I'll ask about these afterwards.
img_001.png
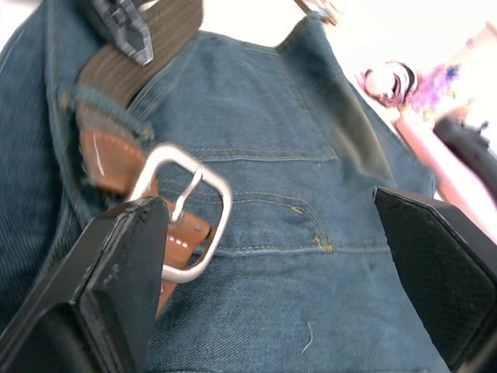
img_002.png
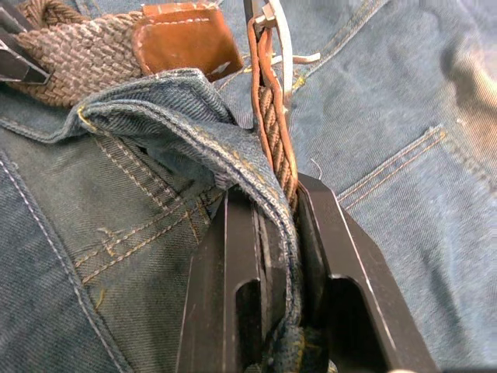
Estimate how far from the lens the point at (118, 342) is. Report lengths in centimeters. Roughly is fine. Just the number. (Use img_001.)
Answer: 6
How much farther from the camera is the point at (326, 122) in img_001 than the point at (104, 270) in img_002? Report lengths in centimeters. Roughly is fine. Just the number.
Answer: 20
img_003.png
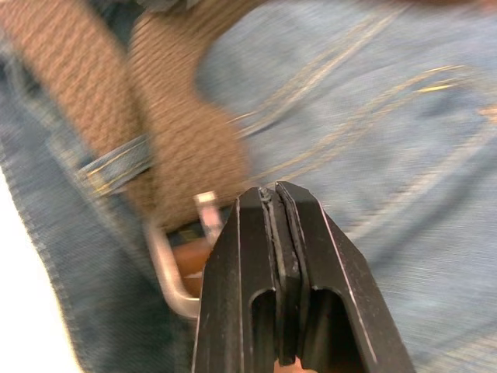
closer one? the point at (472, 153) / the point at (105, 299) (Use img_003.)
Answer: point at (105, 299)
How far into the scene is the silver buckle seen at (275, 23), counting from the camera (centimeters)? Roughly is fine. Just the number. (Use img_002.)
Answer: 9
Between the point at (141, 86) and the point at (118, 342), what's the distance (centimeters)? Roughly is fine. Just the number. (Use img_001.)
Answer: 16
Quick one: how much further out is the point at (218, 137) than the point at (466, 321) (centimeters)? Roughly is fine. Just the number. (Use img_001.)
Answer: 16
